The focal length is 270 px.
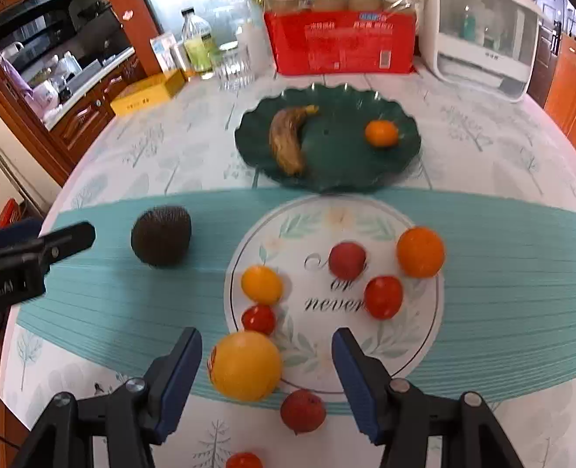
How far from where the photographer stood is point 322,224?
0.882ft

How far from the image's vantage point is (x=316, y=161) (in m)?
0.311

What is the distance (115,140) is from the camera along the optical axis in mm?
474

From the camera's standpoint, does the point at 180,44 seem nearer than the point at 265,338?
No

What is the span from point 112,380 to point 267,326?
0.180m

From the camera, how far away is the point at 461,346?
0.181m

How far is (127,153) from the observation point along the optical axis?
1.391 ft

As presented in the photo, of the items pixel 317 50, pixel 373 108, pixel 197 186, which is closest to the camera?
pixel 197 186

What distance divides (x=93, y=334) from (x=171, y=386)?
253 mm

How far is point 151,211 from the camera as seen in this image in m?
0.240

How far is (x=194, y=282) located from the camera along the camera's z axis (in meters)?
0.251

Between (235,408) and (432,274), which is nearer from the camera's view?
(235,408)

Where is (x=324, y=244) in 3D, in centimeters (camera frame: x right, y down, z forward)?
(3.5, 1.0, 25.5)

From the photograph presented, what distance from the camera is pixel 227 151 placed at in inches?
14.20

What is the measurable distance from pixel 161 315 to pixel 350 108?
37.8 cm

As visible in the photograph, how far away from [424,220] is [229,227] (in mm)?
209

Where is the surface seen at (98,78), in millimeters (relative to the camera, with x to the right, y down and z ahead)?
(-1131, -1020, 1133)

